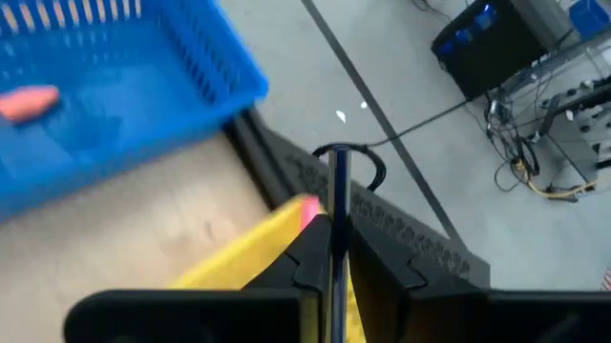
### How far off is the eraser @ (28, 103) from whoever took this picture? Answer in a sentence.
That's 150 mm.

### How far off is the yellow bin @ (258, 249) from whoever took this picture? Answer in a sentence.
That's 133 mm.

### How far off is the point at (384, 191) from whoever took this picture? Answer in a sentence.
That's 1393 mm.

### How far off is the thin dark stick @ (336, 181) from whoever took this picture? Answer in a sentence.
That's 101 mm.

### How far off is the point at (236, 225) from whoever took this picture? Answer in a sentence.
That's 185 mm.

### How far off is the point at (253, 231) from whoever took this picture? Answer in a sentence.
That's 134 mm.

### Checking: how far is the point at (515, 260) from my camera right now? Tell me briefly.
Roughly 1658 mm from the viewpoint.

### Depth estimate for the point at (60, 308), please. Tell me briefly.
Estimated at 139 mm.

